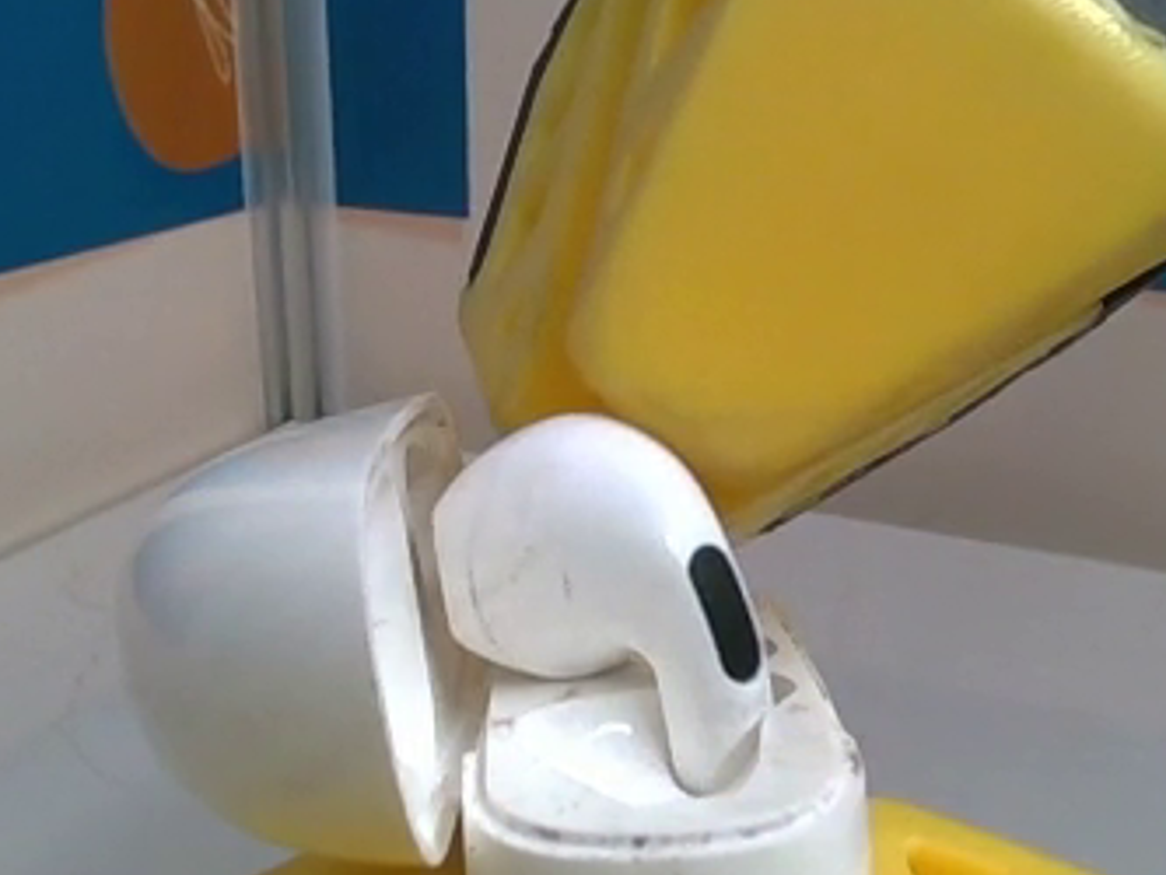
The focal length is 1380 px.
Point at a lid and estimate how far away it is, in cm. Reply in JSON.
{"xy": [302, 687], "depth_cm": 6.4}
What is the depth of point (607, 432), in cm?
7.3
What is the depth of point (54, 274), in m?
0.720
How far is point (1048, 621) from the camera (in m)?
0.621
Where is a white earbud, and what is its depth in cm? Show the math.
Position in the image: (583, 561)
Opposite edges: (457, 478), (767, 676)
Size in pixels = √((767 − 457)² + (676 − 478)²) = 368 px
Real size ≈ 1.9 cm
Distance = focal length × real size / size in pixels = 1380 × 1.9 / 368 = 7.1 cm
